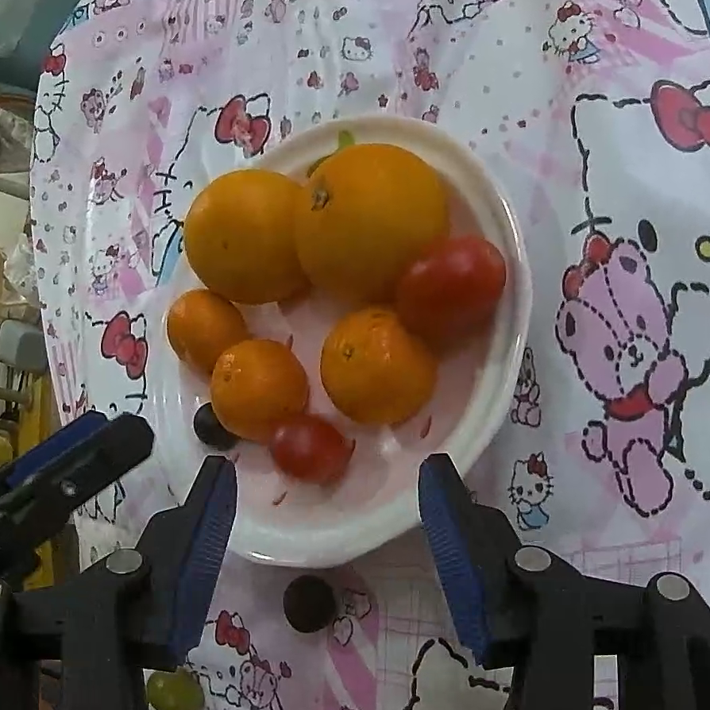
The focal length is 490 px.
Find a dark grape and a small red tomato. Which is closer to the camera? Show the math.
Dark grape: pixel (212, 426), depth ~ 22.3 cm
Small red tomato: pixel (310, 448), depth ~ 17.9 cm
Depths: 17.9 < 22.3
Closer to the camera: small red tomato
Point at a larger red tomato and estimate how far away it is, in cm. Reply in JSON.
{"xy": [450, 291], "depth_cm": 14.6}
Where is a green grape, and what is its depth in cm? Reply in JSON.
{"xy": [175, 694], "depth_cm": 19.6}
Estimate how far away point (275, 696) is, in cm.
18.5
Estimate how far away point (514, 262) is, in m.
0.146
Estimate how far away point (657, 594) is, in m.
0.062
